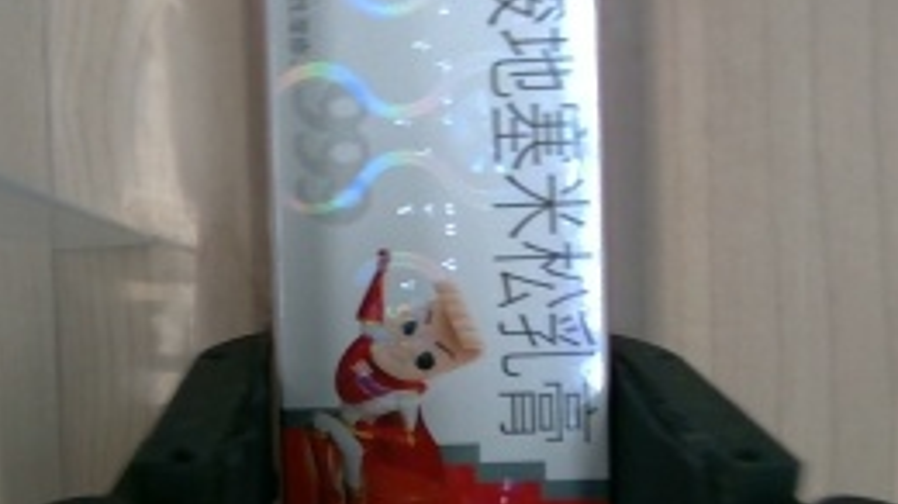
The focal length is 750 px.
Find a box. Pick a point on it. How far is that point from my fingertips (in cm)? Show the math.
Where the fingertips would meet: at (427, 388), depth ~ 11.2 cm
Box: at (433, 25), depth ~ 7.7 cm
Ahead = object depth - fingertip depth = 7.7 - 11.2 = -3.5 cm
Right of the fingertips ~ -0.2 cm
Down from the fingertips ~ -3.9 cm
Total distance = sqrt(ahead**2 + right**2 + down**2) = sqrt((-3.5)**2 + (-0.2)**2 + (-3.9)**2) = 5.2 cm
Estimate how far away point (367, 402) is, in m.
0.079
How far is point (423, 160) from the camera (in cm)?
7.7
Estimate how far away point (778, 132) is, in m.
0.117
